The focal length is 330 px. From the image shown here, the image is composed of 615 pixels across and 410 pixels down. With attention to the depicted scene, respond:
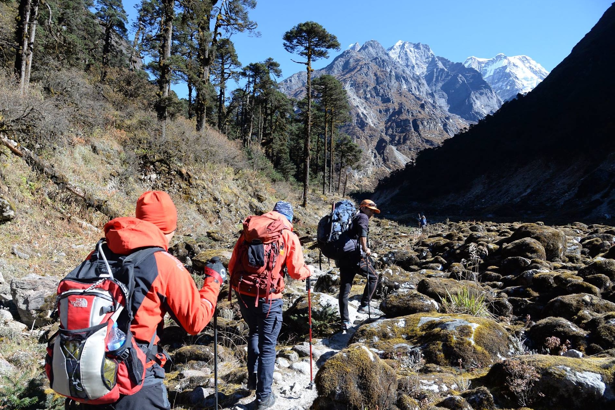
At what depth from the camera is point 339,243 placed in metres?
4.87

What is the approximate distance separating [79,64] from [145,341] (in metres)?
18.9

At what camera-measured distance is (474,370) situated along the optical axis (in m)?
3.19

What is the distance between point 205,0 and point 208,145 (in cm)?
700

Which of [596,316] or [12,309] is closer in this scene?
[596,316]

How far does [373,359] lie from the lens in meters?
2.73

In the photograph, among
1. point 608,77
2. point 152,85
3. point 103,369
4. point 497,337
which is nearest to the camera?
point 103,369

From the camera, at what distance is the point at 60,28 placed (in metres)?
14.2

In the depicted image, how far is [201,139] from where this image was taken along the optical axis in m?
15.4

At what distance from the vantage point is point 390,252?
9828 mm

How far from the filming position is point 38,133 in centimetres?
864

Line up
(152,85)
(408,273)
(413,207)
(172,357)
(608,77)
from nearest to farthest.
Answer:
(172,357) < (408,273) < (152,85) < (608,77) < (413,207)

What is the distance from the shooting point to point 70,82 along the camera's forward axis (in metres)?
11.2

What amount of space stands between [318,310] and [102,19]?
36.9 m

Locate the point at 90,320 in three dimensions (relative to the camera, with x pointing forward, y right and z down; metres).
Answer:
(1.58, -1.02, 0.54)

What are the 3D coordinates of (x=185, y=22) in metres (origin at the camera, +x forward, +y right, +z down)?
(15.97, -5.82, -8.71)

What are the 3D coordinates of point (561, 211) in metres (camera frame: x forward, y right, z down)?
(23.94, 18.14, 0.49)

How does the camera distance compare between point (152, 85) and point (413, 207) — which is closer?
point (152, 85)

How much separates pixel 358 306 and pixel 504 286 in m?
2.59

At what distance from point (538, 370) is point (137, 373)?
8.52 ft

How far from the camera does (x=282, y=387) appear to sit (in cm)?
347

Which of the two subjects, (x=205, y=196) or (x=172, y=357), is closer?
(x=172, y=357)

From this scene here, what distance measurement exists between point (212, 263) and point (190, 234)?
9.64 meters
